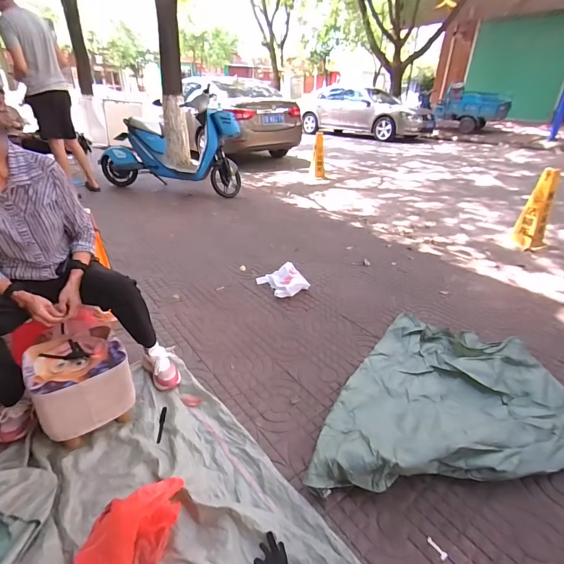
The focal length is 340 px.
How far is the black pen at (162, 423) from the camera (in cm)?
112.5
